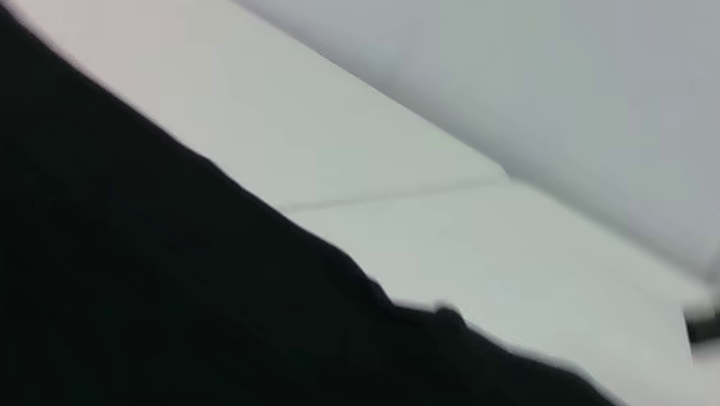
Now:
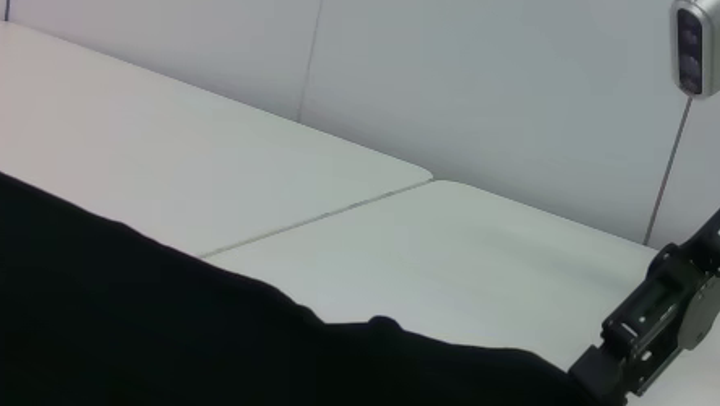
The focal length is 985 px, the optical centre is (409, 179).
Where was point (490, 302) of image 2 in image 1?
[550, 317]
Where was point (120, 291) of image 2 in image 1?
[204, 227]
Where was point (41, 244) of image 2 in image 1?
[135, 163]
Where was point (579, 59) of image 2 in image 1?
[683, 92]
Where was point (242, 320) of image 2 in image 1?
[315, 282]
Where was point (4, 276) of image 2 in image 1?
[97, 188]
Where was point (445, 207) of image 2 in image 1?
[516, 210]
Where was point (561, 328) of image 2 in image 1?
[617, 359]
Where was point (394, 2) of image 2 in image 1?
out of view
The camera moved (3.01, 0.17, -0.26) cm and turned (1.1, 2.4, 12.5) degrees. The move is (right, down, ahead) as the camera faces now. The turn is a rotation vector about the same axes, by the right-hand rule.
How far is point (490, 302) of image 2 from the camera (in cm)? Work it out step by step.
Same point in image 1: (550, 317)
Lens distortion: small
With the camera's turn undone = (550, 317) rotated by (-1.1, -2.4, -12.5) degrees = (537, 306)
Parallax in x = 537 - 490 = 47 px
Pixels from centre = 537 - 409 = 128 px
Depth = (focal length · move right - pixels from centre · move ahead) / parallax = (985 · 3.01 - 128 · (-0.26)) / 47 = (2964.85 - (-33.28)) / 47 = 2998.13 / 47 = 63.8 cm
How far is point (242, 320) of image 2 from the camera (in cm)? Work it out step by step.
Same point in image 1: (315, 282)
Lens distortion: small
With the camera's turn undone = (315, 282) rotated by (-1.1, -2.4, -12.5) degrees = (300, 324)
Parallax in x = 300 - 242 = 58 px
Pixels from centre = 300 - 409 = -109 px
Depth = (focal length · move right - pixels from centre · move ahead) / parallax = (985 · 3.01 - (-109) · (-0.26)) / 58 = (2964.85 - 28.34) / 58 = 2936.51 / 58 = 50.6 cm
